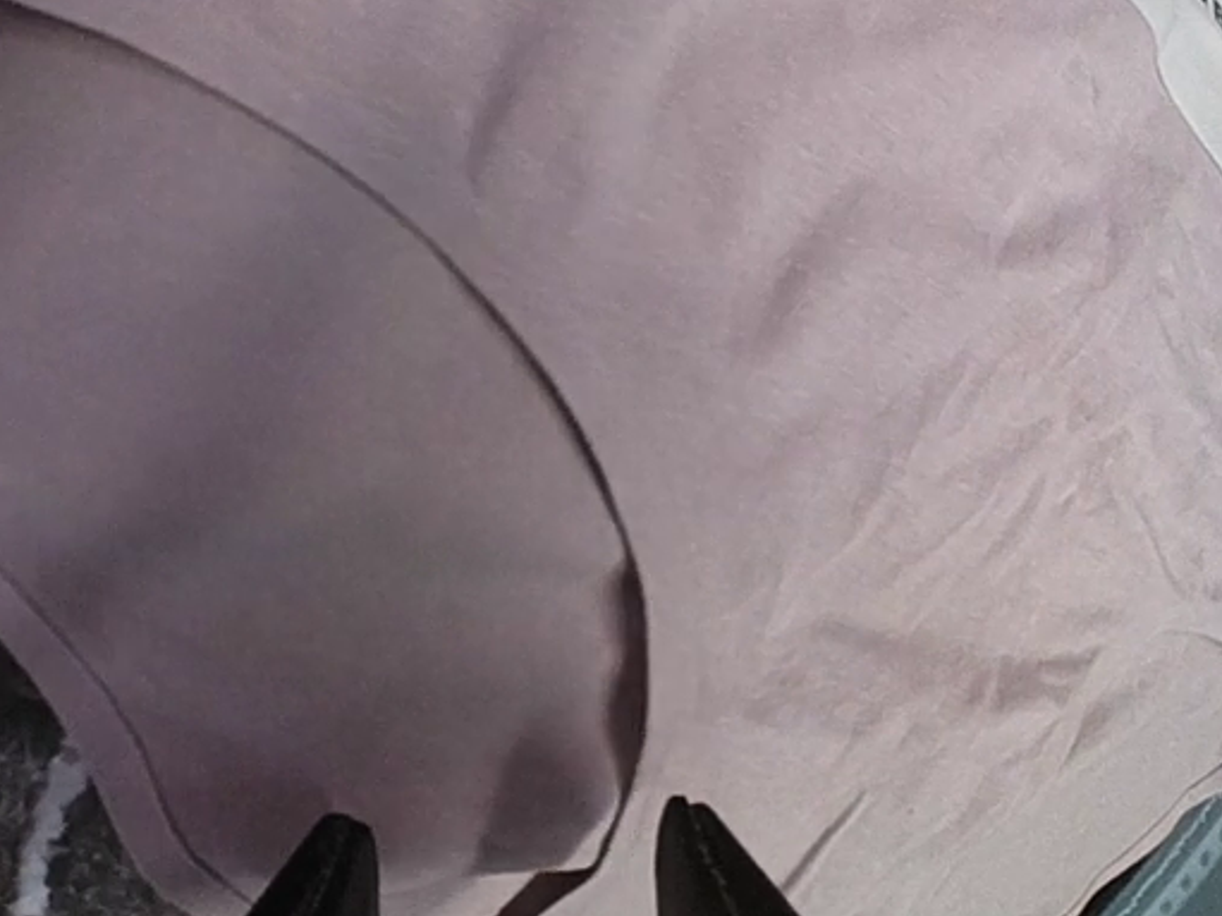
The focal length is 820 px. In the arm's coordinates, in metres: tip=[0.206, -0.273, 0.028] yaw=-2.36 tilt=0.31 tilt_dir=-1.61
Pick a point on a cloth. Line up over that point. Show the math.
Cloth: at (515, 338)
Spot straight below the gripper: (491, 777)
Offset right in the picture ≈ 0.004 m
Offset up in the picture ≈ 0.061 m
Picture right, in the arm's axes = (cos(yaw), sin(yaw)) = (cos(-2.36), sin(-2.36)) = (-0.710, -0.704)
Picture up, in the arm's axes = (-sin(yaw), cos(yaw)) = (0.704, -0.710)
Move = offset right × picture right + offset up × picture up = 0.004 × (-0.710, -0.704) + 0.061 × (0.704, -0.710) = (0.040, -0.046) m
Target = tip + move = (0.206, -0.273) + (0.040, -0.046) = (0.246, -0.319) m
Distance to move = √(0.040² + (-0.046)²) = 0.061 m
Lined up to begin with (within 0.02 m)? 0.061 ≥ 0.02, so no
